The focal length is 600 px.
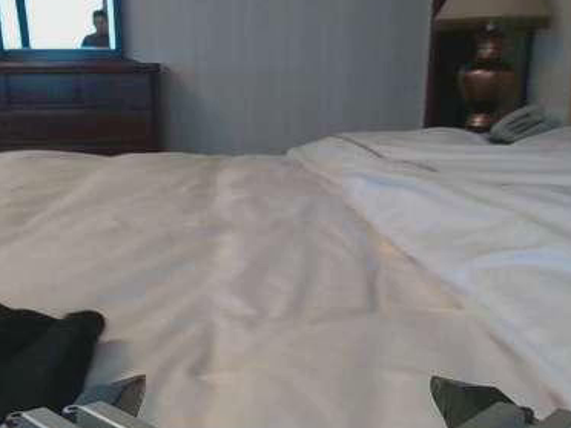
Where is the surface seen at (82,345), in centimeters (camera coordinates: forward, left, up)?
(48.2, 16.7, -10.9)

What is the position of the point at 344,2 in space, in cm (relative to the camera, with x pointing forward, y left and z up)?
(357.6, -33.9, 122.3)

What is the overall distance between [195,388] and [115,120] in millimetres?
2814

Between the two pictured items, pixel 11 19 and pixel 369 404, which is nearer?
pixel 369 404

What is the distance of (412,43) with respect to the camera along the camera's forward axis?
3.675 meters

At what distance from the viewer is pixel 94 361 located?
19.28 inches

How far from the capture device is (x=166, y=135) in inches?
142.09

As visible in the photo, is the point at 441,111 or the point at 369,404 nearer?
the point at 369,404

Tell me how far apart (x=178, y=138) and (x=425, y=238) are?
9.998ft

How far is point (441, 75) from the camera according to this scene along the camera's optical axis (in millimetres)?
3596

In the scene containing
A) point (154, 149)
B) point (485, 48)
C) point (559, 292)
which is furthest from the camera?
point (154, 149)

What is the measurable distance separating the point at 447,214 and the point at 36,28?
10.731ft

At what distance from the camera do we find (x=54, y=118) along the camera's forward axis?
119.70 inches

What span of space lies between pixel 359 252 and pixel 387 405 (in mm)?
397

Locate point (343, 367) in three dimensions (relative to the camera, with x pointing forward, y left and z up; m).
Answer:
(0.462, -0.044, -0.119)

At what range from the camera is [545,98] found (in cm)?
244.2

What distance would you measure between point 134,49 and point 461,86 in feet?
6.263

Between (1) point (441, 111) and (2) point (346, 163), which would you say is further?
(1) point (441, 111)

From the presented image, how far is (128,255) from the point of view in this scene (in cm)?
72.9

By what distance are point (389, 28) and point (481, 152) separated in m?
2.814

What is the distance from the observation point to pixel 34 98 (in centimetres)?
300.7

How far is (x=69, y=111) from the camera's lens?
9.977 feet

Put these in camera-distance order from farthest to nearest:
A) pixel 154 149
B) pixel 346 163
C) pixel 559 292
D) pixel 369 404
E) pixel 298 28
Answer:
pixel 298 28 → pixel 154 149 → pixel 346 163 → pixel 559 292 → pixel 369 404
